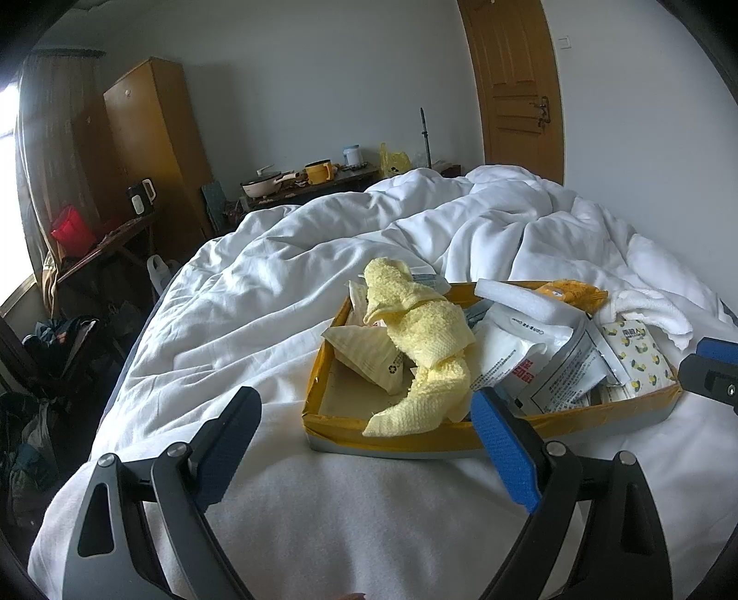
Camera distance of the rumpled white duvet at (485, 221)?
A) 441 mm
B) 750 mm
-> A
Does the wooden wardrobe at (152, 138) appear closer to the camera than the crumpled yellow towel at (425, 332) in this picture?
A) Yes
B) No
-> B
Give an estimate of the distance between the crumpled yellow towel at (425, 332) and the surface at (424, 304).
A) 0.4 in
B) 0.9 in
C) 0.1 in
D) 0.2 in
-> B
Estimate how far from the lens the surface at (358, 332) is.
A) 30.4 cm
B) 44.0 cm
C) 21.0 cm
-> C
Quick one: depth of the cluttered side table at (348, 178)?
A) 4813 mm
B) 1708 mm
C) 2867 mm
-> B
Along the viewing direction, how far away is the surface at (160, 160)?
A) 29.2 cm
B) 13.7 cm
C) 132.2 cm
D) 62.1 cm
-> C
